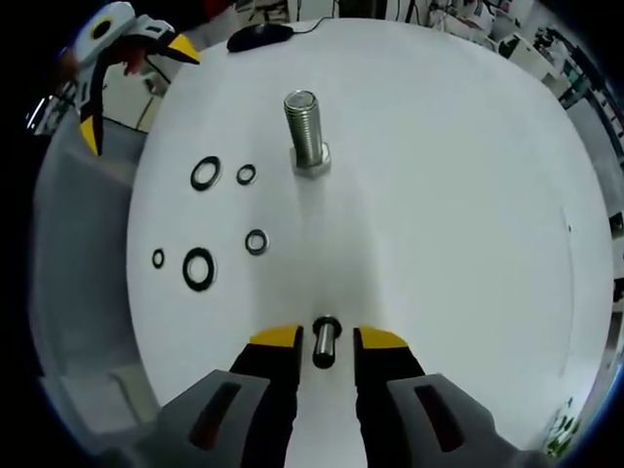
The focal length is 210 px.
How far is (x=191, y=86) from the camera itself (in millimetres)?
202

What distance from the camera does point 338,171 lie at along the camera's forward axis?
0.154 metres

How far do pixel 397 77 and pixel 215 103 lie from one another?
0.711 ft

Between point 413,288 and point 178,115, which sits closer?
point 413,288

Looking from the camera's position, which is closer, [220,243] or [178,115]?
[220,243]

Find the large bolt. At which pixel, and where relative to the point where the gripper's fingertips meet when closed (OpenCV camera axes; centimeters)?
(304, 136), offset (-1.3, -12.3, -1.1)

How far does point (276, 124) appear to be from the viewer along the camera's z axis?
0.168 metres

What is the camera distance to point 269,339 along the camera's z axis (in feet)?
0.283

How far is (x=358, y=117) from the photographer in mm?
164

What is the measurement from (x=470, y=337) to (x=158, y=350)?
282 mm

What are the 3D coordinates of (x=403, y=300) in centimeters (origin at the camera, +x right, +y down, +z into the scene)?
(5.9, 4.4, 13.2)

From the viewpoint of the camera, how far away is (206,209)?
15.6cm

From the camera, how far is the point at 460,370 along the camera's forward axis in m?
0.115

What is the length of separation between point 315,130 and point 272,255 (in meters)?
0.089

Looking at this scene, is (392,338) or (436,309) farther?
(436,309)

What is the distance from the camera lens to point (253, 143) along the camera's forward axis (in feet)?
0.542

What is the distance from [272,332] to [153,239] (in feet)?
0.525

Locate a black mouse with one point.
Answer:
(258,37)

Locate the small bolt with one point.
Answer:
(324, 341)

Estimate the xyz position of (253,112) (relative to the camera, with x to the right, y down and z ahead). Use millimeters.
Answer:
(-66, -128, 174)
